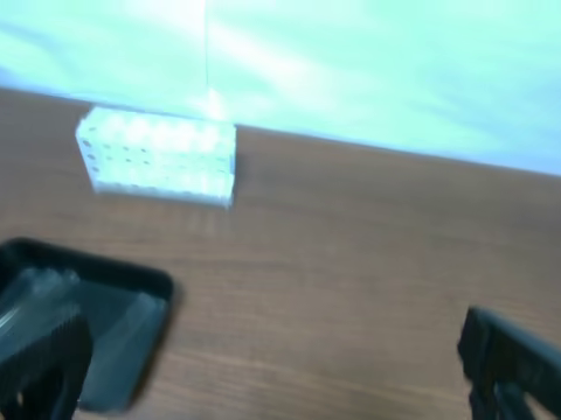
- How far does the TCP still need to travel forward to reach the level of the tray near (x=43, y=306)?
- 17.5 cm.
- Which way should I jog the tool to line it up with the tray near (x=43, y=306), left or right?
- Looks like left.
- How far is it from the fingertips to the rack near (x=157, y=153)?
- 38.0 cm in a straight line.
